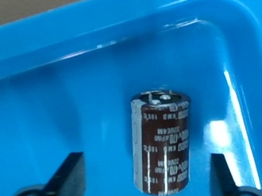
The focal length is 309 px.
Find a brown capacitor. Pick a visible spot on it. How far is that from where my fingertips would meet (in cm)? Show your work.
Where the fingertips would meet: pixel (146, 177), depth ≈ 16.4 cm
Brown capacitor: pixel (163, 140), depth ≈ 14.3 cm
Ahead = object depth - fingertip depth = 14.3 - 16.4 = -2.1 cm
Right of the fingertips ≈ 0.9 cm
Down from the fingertips ≈ -2.5 cm
Distance = sqrt(ahead^2 + right^2 + down^2) = sqrt((-2.1)^2 + 0.9^2 + (-2.5)^2) = 3.4 cm
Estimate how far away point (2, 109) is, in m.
0.168
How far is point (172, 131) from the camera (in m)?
0.143
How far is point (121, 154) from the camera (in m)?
0.176
